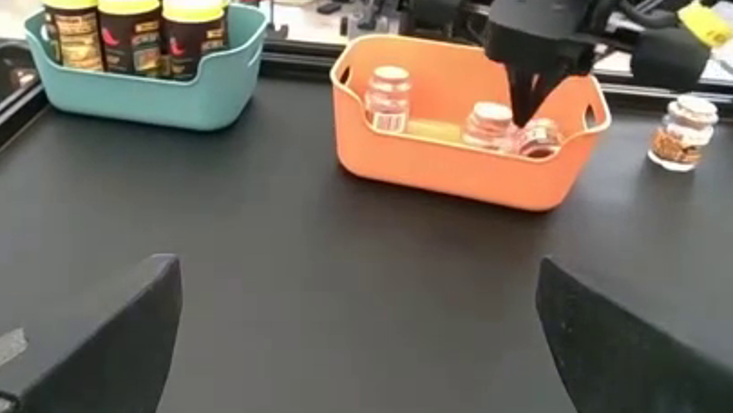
- If you stood in front of the camera looking at it, would the jar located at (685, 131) be on your right?
= no
- Would cropping away the left half of this picture keep the jar in view?
= yes
